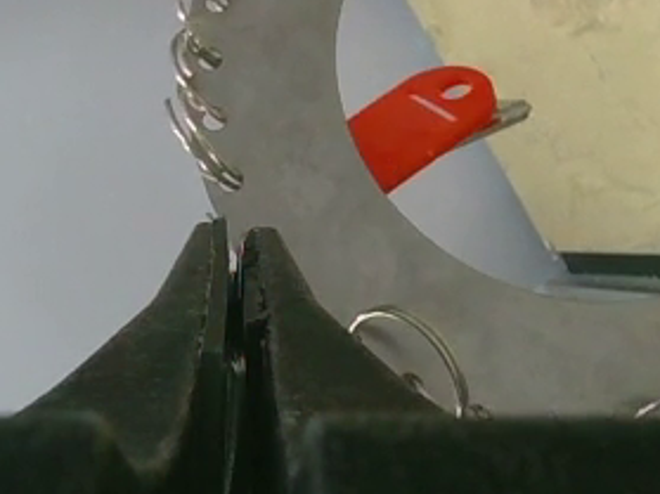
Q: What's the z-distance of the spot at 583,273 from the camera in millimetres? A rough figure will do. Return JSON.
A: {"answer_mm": 771}
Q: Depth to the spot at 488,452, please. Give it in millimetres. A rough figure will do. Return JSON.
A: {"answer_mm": 35}
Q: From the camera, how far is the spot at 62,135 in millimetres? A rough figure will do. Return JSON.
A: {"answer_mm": 717}
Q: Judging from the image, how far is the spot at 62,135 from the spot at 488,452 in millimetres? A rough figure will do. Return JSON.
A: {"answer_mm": 721}
